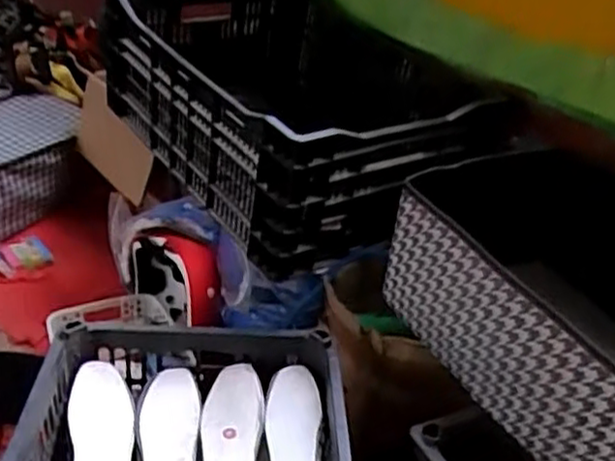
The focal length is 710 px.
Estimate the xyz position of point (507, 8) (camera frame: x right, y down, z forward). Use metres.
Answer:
(0.307, -0.342, 1.091)

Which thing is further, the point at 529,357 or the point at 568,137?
the point at 568,137

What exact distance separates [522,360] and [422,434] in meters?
0.142

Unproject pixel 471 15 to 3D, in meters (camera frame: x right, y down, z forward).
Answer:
(0.252, -0.331, 1.091)

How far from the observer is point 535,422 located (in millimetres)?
717

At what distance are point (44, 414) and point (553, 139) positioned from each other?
801 mm

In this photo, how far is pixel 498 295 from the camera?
2.392 feet

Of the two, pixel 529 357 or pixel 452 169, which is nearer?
pixel 529 357

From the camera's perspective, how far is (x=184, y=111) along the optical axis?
113.7 cm

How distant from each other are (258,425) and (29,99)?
57.04 inches

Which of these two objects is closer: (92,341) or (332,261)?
(92,341)

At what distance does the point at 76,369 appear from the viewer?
2.942 ft

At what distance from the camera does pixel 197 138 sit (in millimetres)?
1095

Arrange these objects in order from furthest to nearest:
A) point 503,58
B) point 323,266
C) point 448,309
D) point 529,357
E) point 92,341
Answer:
1. point 503,58
2. point 323,266
3. point 92,341
4. point 448,309
5. point 529,357

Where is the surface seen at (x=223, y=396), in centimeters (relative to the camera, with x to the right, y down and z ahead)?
(-10.5, 20.6, 88.6)

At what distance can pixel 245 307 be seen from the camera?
112.3 cm

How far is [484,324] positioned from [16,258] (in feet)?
3.820

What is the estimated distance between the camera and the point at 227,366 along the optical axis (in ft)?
3.019

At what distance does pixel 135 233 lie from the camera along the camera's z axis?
1.310m

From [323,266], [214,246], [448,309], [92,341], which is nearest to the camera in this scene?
[448,309]

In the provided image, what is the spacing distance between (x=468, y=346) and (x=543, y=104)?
18.75 inches

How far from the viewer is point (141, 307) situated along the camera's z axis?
128.8 centimetres

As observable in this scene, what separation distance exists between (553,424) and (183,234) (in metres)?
0.767
